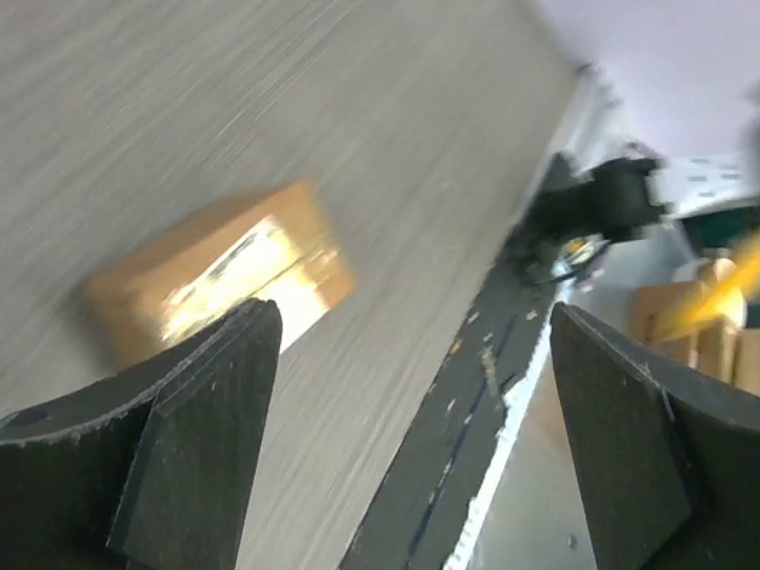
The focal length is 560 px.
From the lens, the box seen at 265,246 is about 0.321 m away.
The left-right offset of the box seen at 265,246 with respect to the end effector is 0.088 m left.
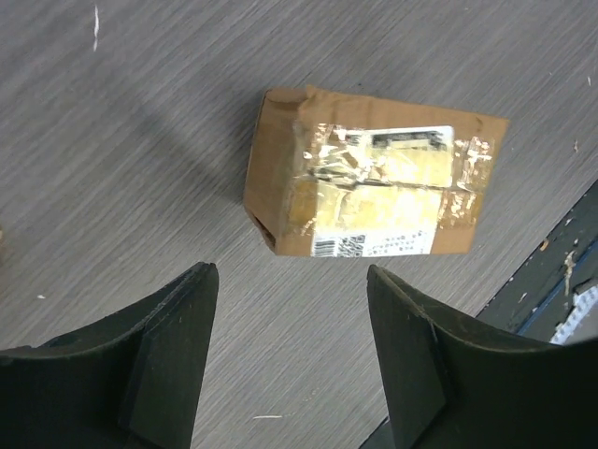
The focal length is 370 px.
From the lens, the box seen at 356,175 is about 0.170 m away.
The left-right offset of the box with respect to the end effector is 0.030 m right.
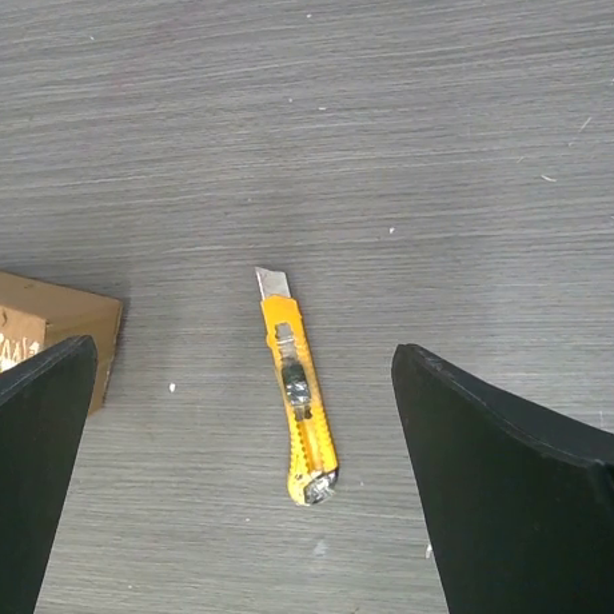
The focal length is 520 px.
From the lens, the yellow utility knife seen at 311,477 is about 0.315 m away.
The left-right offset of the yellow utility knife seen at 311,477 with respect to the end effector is 0.040 m right.
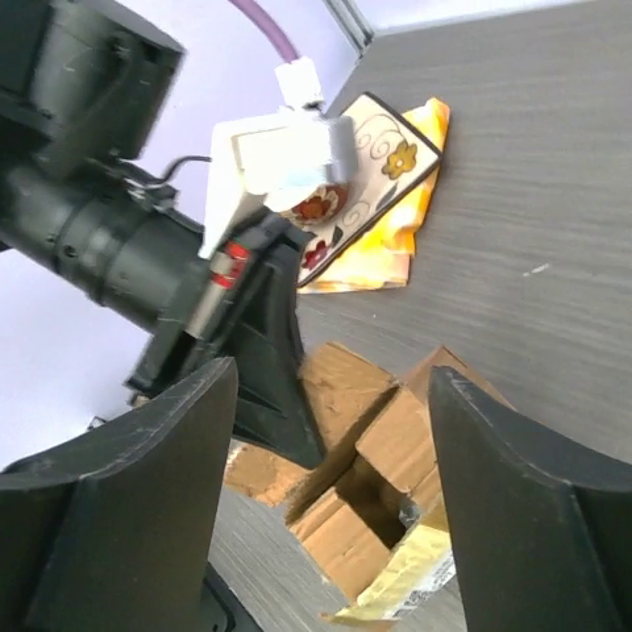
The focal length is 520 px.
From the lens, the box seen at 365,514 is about 0.287 m away.
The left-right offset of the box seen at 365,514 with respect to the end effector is 0.017 m right.
